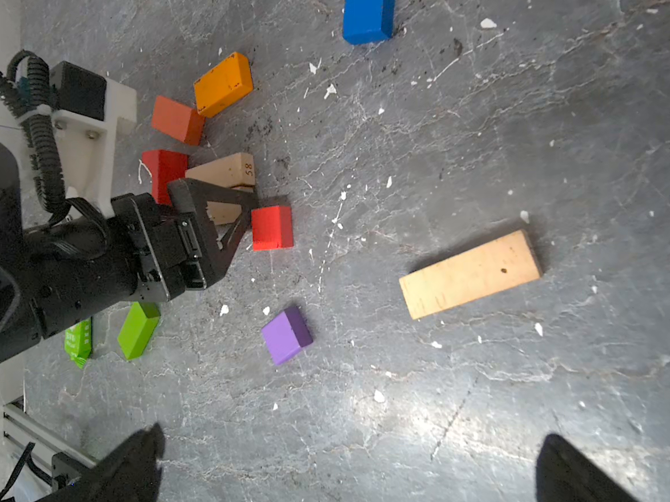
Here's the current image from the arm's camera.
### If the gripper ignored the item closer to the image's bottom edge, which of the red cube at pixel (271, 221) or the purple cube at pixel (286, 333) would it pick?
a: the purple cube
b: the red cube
b

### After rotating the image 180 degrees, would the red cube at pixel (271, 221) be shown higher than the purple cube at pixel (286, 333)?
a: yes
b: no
b

